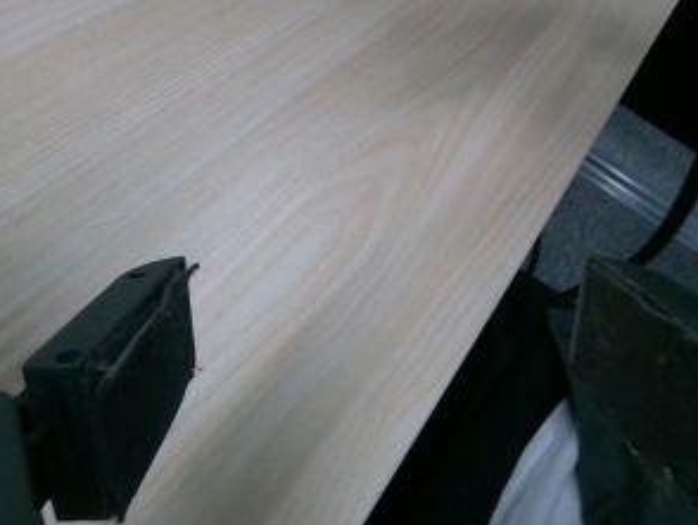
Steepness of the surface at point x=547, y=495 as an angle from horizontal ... 18°
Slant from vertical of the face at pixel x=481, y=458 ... 84°
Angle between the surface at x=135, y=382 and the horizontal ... 74°
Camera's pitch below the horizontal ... 58°
